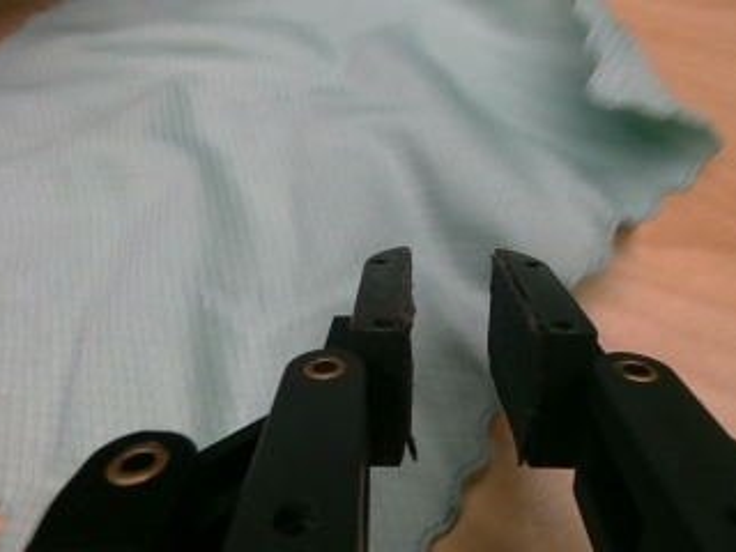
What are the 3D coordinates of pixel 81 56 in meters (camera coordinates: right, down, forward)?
(-0.114, -0.088, 0.210)

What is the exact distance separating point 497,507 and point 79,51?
0.749ft

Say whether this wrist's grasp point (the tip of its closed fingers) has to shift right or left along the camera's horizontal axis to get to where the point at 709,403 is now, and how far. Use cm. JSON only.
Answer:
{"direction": "right", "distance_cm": 5.6}

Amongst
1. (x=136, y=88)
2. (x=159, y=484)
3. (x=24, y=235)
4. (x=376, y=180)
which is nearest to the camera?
(x=159, y=484)

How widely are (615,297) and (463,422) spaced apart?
51 mm

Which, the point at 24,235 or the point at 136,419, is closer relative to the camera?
the point at 136,419

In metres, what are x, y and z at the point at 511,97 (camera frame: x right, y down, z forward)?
(0.046, -0.057, 0.155)

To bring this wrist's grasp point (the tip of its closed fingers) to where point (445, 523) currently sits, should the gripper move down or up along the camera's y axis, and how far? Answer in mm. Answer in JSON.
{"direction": "down", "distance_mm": 43}

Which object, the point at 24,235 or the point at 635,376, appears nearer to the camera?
the point at 635,376

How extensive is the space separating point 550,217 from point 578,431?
0.186ft

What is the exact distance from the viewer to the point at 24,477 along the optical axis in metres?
0.120

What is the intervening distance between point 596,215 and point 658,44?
0.275ft

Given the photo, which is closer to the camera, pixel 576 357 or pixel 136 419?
pixel 576 357

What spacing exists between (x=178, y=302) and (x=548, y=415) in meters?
0.102

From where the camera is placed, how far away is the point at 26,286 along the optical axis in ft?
0.490

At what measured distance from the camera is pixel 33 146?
0.600 ft

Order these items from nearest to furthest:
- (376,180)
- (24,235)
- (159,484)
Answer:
(159,484) < (376,180) < (24,235)

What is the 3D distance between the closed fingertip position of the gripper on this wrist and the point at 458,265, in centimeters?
0.9

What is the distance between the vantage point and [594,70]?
0.483 feet

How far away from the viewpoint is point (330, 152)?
15.2cm

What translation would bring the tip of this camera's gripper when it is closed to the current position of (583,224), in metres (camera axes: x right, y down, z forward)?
(0.036, -0.020, 0.012)

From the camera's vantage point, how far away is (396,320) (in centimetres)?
7.5

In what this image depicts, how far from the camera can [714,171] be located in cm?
13.3

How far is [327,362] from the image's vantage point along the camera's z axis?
7.2 cm

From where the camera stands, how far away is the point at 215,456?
65 mm

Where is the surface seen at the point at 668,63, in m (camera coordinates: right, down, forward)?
(0.101, -0.072, 0.159)
